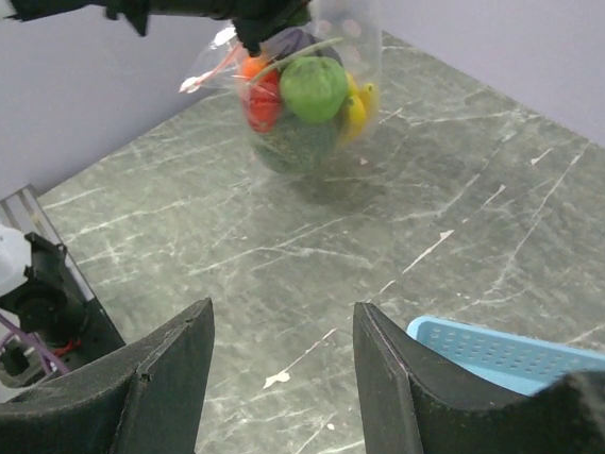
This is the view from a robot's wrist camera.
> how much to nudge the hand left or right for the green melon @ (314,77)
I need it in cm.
right 1.8 centimetres
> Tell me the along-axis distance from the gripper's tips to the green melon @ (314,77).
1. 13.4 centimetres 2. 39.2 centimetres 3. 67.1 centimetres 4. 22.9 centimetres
2.
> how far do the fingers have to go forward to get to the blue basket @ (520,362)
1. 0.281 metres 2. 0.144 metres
2.
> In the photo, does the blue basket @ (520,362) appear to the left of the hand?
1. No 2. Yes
1.
